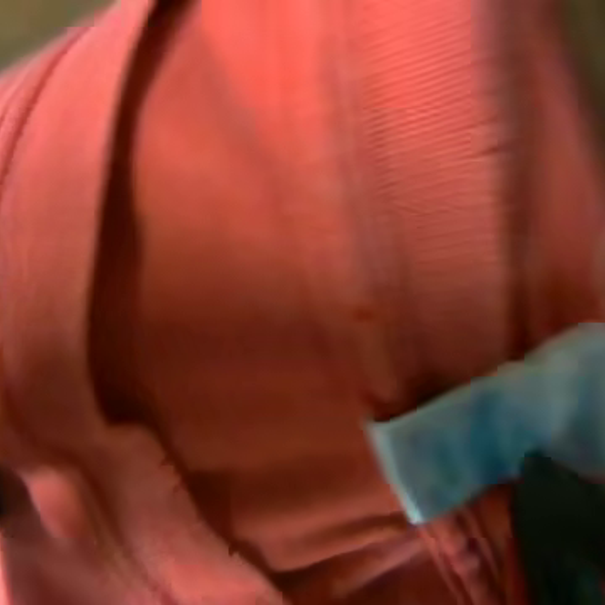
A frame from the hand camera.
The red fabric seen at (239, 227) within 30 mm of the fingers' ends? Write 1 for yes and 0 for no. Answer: 0
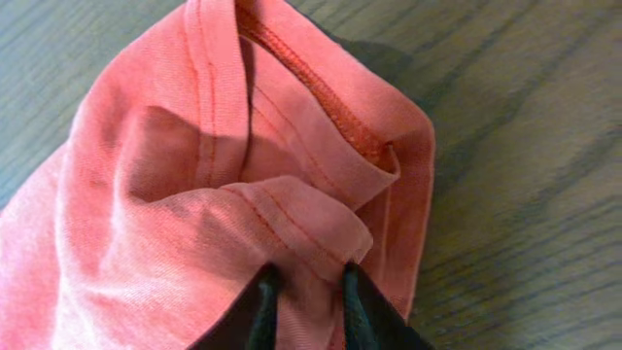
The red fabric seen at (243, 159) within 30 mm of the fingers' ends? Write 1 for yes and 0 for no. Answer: 0
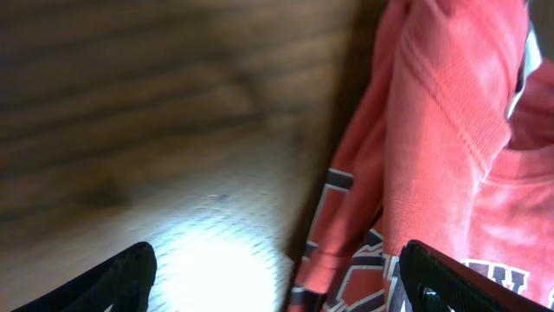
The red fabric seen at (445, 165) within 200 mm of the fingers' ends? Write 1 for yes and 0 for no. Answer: 1
